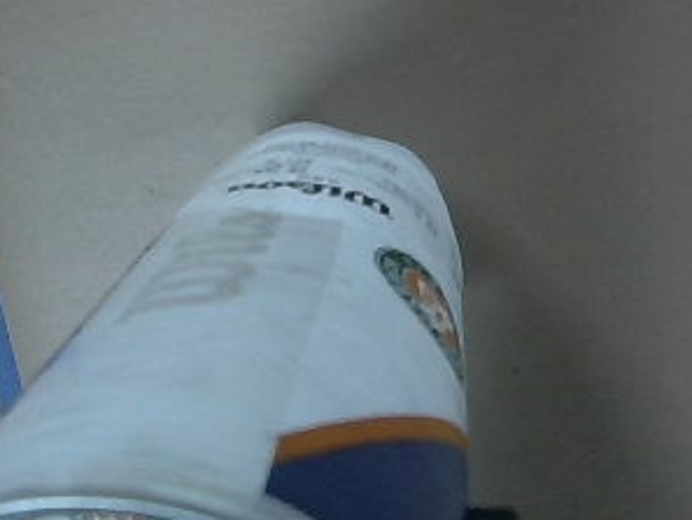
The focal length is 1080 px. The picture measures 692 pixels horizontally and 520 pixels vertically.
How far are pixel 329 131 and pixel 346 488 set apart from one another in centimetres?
18.7

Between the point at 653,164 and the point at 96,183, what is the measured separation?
0.565 ft

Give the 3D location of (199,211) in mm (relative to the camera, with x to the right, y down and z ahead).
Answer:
(-31, -10, 228)

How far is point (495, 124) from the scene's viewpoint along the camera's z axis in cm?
32.1

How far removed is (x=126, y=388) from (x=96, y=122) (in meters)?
0.197

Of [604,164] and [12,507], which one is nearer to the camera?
[12,507]

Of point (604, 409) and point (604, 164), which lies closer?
point (604, 164)

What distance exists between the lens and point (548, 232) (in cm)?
32.7

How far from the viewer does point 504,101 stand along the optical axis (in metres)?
0.318

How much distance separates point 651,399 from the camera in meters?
0.338

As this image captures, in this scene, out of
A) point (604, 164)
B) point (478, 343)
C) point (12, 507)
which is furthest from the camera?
point (478, 343)

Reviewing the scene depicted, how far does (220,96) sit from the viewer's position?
1.081 ft

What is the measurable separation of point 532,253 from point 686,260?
46 millimetres

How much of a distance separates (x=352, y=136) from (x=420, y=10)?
4.2 cm

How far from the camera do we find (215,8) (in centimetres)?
32.2

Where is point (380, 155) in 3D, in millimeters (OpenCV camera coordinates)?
(9, -28, 286)

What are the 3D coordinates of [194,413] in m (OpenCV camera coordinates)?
(-0.020, 0.021, 0.148)

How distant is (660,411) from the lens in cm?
33.8

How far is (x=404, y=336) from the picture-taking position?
0.188m

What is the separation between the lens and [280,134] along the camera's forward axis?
31.6 cm

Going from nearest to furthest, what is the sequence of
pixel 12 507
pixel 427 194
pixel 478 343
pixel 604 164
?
1. pixel 12 507
2. pixel 427 194
3. pixel 604 164
4. pixel 478 343

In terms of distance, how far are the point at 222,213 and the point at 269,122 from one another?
4.50 inches

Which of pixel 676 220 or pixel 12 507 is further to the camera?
pixel 676 220
